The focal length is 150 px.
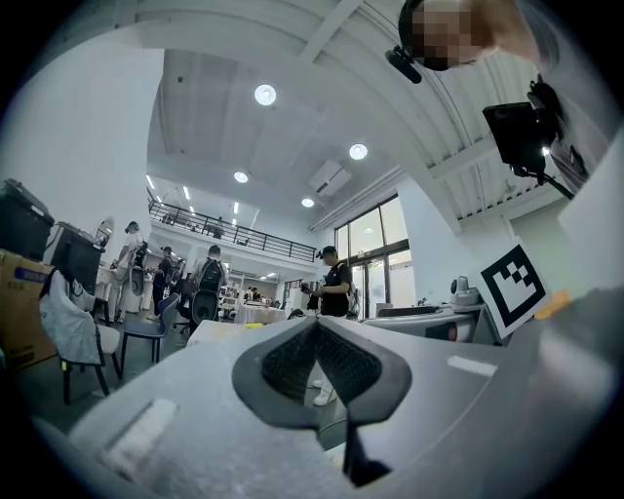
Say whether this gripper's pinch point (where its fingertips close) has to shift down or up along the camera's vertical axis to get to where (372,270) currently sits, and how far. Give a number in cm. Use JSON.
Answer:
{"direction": "down", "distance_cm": 74.3}

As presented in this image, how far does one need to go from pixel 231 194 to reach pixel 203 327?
623.9 centimetres

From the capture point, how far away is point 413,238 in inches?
131.28

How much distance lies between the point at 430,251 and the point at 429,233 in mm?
459

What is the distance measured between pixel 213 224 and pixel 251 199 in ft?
6.34

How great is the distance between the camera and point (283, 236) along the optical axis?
20.992ft

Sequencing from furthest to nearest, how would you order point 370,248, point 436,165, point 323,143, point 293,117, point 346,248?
1. point 346,248
2. point 370,248
3. point 323,143
4. point 293,117
5. point 436,165

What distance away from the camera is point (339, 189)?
17.961 feet

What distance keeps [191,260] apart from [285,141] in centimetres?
517.3

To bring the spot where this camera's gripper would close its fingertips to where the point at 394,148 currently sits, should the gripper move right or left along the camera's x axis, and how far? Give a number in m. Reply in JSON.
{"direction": "right", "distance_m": 0.790}

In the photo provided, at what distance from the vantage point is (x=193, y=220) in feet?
15.95

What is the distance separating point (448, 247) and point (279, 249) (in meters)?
5.69

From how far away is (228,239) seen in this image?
5.49 m

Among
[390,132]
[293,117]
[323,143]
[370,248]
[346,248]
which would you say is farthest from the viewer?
[346,248]

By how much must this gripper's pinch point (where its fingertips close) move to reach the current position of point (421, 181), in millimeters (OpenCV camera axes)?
(1333, -853, 1394)

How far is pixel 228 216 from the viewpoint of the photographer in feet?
20.16

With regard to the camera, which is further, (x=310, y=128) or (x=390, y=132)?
(x=310, y=128)

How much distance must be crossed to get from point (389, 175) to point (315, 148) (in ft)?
8.17

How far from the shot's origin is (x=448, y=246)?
100.96 inches

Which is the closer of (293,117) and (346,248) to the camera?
(293,117)

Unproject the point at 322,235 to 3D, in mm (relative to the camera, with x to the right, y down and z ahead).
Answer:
(406, -507, 6932)

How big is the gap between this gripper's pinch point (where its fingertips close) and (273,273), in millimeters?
6499

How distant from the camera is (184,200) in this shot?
5.30 m

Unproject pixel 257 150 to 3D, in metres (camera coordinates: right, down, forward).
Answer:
(-1.901, -3.264, 4.337)

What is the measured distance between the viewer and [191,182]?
4.87 m

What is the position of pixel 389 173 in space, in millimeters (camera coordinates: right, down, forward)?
(2330, -2221, 3976)

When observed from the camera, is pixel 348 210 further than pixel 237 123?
Yes
